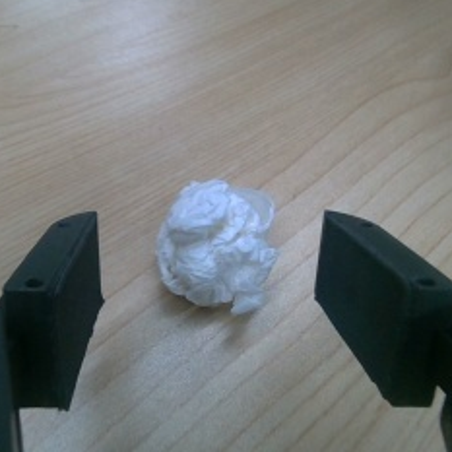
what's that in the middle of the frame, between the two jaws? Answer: It's a crumpled wad of white tissue or thin paper.
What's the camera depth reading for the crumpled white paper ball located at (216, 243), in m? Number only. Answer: 0.121
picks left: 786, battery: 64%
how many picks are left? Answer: 786 picks left
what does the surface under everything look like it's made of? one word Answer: Wood
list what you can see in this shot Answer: I can see a crumpled white wad, a light wood-grain surface and two black gripper jaws.
